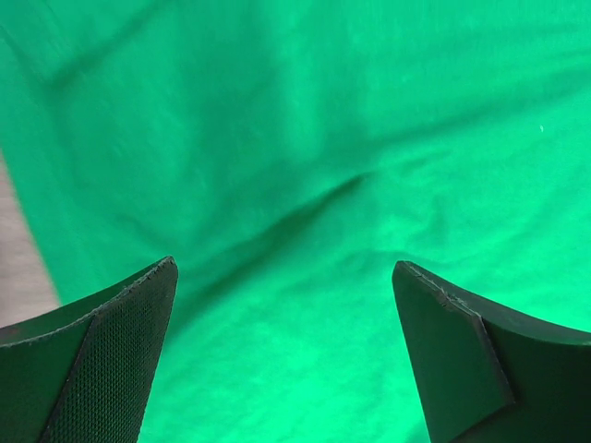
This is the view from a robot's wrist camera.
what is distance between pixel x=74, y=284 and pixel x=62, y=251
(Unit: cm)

1.9 centimetres

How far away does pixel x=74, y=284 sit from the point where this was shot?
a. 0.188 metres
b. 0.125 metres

a.

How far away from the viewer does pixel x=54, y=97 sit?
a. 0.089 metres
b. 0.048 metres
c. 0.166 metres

c.

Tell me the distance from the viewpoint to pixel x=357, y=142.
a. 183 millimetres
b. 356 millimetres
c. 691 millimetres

a.

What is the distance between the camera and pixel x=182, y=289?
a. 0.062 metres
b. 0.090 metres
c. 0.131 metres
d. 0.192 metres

d.

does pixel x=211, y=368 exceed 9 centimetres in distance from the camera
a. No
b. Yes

b.

